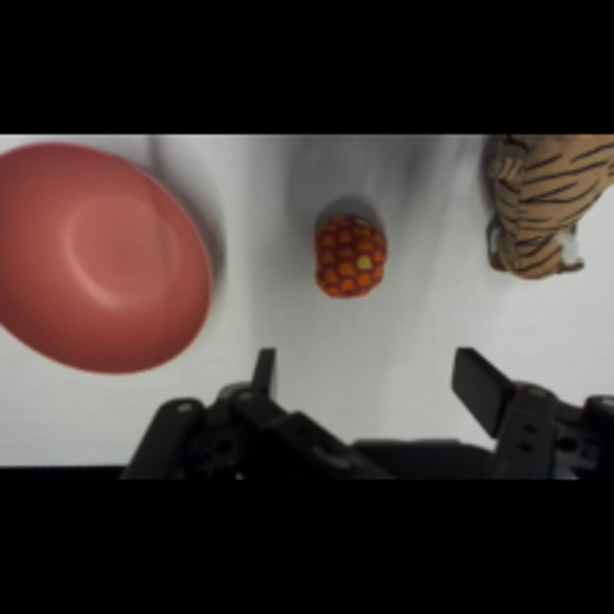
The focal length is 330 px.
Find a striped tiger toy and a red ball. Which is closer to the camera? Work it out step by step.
Striped tiger toy: pixel (546, 204), depth ≈ 22.4 cm
Red ball: pixel (352, 256), depth ≈ 25.1 cm
Depths: 22.4 < 25.1
Answer: striped tiger toy
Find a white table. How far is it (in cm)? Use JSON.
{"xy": [412, 316], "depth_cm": 32.4}
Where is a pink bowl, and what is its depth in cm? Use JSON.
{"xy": [100, 259], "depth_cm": 29.1}
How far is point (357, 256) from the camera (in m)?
0.250
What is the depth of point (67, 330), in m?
0.285
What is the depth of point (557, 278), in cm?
31.3
